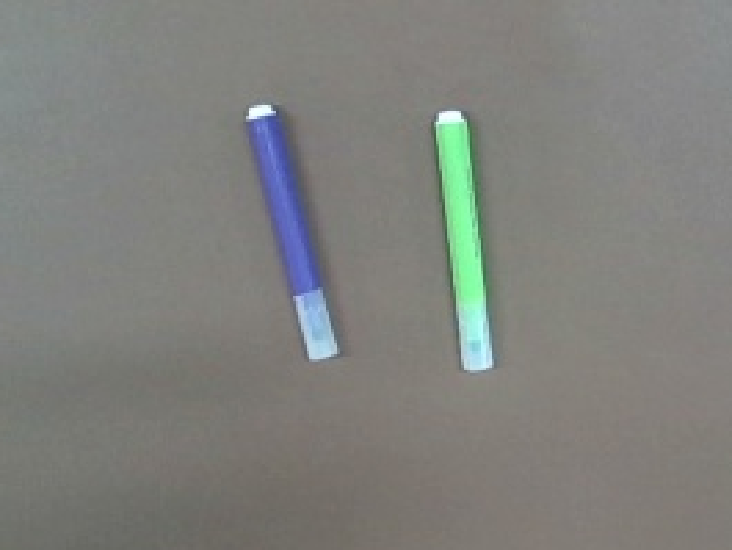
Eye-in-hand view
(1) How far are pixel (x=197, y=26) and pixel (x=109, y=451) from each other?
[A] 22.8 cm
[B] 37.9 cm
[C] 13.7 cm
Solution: [A] 22.8 cm
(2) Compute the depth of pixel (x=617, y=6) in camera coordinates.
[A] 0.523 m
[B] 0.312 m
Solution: [A] 0.523 m
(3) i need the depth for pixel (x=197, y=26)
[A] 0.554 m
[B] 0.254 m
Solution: [A] 0.554 m
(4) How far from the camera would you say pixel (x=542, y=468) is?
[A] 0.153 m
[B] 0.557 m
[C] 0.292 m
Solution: [B] 0.557 m
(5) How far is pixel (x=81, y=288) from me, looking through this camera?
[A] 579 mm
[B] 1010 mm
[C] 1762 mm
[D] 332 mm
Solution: [A] 579 mm
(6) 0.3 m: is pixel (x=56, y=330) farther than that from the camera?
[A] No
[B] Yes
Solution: [B] Yes
